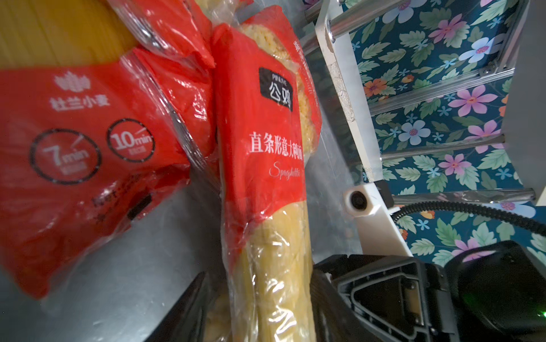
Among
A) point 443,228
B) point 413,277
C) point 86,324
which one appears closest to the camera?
point 86,324

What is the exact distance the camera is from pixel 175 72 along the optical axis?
0.350ft

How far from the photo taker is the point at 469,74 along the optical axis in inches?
23.90

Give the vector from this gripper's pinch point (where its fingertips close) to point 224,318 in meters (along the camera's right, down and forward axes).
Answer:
(-0.020, 0.026, 0.014)

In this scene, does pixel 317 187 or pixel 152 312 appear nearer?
pixel 152 312

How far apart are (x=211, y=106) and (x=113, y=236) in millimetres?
87

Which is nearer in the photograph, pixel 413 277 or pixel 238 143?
pixel 238 143

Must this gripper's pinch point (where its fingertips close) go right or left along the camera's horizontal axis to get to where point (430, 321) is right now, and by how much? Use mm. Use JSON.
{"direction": "right", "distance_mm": 130}

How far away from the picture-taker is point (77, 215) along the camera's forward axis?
3.16 inches

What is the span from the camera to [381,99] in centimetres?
74.7

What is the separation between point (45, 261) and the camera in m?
0.075

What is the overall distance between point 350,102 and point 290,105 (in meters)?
0.250

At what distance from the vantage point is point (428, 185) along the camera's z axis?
24.75 inches

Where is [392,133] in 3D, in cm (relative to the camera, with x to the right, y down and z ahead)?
(50.1, -14.1, 73.0)

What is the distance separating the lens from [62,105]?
0.077 metres

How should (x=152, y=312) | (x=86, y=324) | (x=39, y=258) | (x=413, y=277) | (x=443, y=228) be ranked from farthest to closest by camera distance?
1. (x=443, y=228)
2. (x=413, y=277)
3. (x=152, y=312)
4. (x=86, y=324)
5. (x=39, y=258)

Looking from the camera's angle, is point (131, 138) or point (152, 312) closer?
point (131, 138)

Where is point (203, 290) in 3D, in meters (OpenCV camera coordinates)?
(-0.024, 0.045, 0.078)

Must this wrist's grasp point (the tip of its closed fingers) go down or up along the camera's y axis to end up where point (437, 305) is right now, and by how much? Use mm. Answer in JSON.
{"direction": "down", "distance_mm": 45}

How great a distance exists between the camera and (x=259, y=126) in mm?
116

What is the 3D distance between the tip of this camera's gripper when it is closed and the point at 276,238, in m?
0.023

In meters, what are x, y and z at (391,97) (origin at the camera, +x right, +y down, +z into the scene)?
(0.496, -0.272, 0.730)

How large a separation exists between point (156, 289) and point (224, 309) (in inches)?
1.81

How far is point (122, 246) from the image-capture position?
110mm

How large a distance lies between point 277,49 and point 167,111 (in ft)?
0.419

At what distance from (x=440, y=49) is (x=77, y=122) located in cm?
81.1

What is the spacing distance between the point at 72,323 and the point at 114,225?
4.6 centimetres
